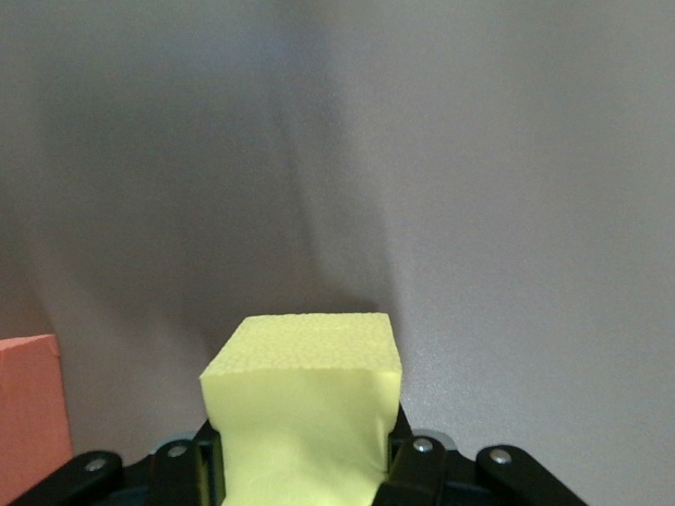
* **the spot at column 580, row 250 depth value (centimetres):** 18.6
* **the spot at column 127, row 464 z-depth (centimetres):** 18.1
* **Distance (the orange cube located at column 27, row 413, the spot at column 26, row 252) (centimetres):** 6.7
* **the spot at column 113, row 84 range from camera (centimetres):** 18.2
